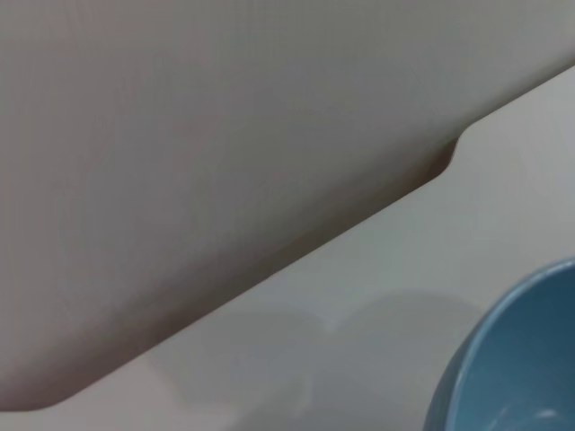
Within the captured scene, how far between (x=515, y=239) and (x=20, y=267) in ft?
1.01

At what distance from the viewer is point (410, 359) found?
13.06 inches

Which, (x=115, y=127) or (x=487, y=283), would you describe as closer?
(x=115, y=127)

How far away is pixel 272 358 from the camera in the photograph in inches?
13.08

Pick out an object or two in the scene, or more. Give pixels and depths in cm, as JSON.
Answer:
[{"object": "notch", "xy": [449, 155], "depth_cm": 46.5}]

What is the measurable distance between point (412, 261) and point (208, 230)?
0.458ft

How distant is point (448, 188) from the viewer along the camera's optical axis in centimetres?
40.6

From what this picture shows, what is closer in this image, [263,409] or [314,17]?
[314,17]

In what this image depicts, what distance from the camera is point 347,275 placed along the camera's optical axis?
14.37 inches

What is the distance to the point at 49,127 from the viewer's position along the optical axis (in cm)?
22.0

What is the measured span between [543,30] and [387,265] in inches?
8.64

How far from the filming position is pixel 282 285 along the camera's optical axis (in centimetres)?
36.0

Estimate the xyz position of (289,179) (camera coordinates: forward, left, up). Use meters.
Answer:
(0.350, -0.005, 0.025)

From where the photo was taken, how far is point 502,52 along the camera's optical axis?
403 millimetres

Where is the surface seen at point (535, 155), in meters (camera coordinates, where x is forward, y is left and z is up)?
(0.424, -0.195, 0.048)

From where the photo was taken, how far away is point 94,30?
0.663 feet

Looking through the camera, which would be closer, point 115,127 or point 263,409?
point 115,127

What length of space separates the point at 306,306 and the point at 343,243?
2.15 inches
